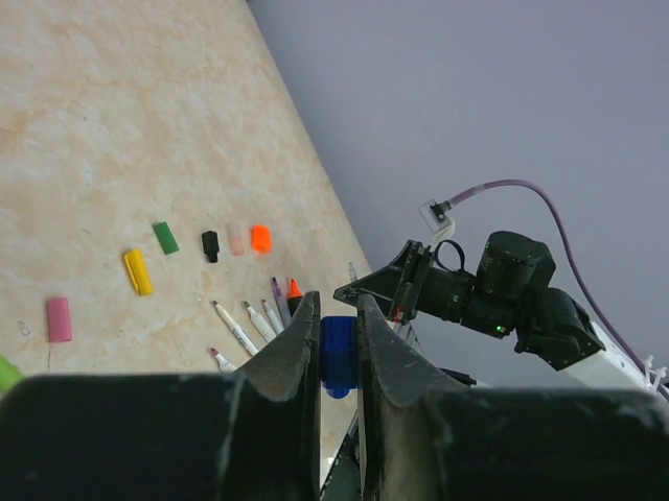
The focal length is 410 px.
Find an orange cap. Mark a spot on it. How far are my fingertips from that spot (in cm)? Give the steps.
Where the fingertips would meet: pixel (342, 303), depth ≈ 14.9 cm
Orange cap: pixel (261, 235), depth ≈ 52.4 cm
Ahead = object depth - fingertip depth = 52.4 - 14.9 = 37.5 cm
Right of the fingertips ≈ -10.1 cm
Down from the fingertips ≈ -3.9 cm
Total distance = sqrt(ahead^2 + right^2 + down^2) = sqrt(37.5^2 + (-10.1)^2 + (-3.9)^2) = 39.0 cm
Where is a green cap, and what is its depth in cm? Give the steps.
Location: (163, 234)
Edges: (158, 223), (173, 252)
Span in pixels = sqrt((173 - 158)^2 + (252 - 223)^2) = 33 px
Physical span ≈ 3.1 cm
Distance = focal length * physical span / span in pixels = 410 * 3.1 / 33 = 38.5 cm
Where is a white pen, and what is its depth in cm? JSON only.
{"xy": [235, 328], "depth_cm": 43.1}
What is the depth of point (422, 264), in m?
0.472
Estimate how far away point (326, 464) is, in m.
0.496
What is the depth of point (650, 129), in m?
0.663
